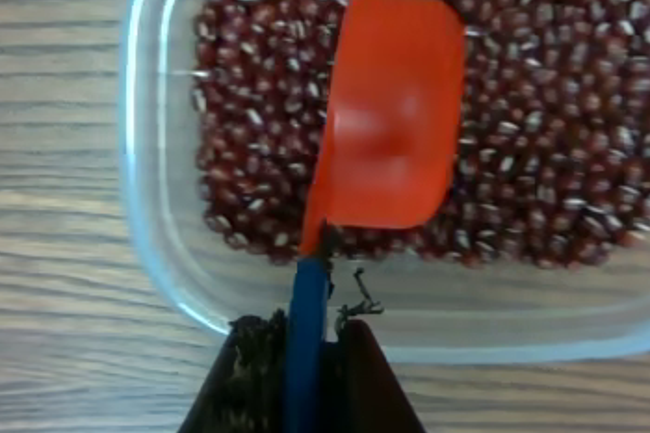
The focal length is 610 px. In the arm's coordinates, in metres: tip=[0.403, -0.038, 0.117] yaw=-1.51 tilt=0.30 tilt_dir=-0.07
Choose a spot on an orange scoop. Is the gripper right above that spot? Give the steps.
Orange scoop: at (385, 116)
Where the gripper would land: (320, 351)
Gap right in the image ≈ 0.016 m
Gap up in the image ≈ 0.032 m
Image right, in the arm's axes = (cos(yaw), sin(yaw)) = (cos(-1.51), sin(-1.51)) = (0.061, -0.998)
Image up, in the arm's axes = (-sin(yaw), cos(yaw)) = (0.998, 0.061)
Move = gap right × image right + gap up × image up = 0.016 × (0.061, -0.998) + 0.032 × (0.998, 0.061) = (0.033, -0.014) m
Goal = tip + move = (0.403, -0.038) + (0.033, -0.014) = (0.436, -0.052) m
Length of the move = √(0.033² + (-0.014)²) = 0.036 m
Lined up (within 0.02 m)? 0.036 ≥ 0.02, so no
